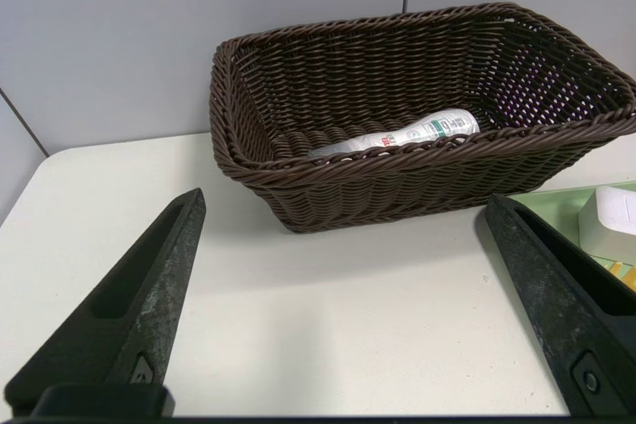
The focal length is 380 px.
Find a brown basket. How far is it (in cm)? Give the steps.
Pixel: (410, 171)
Opposite edges: (212, 142), (635, 82)
Size in the image = sqrt((635 - 212)^2 + (142 - 82)^2) = 427 px
Actual size ≈ 29.7 cm
Distance from the camera = focal length * actual size / size in the image = 380 * 29.7 / 427 = 26.4 cm
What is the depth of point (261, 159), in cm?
33.0
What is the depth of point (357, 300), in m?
0.28
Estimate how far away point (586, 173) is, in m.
0.35
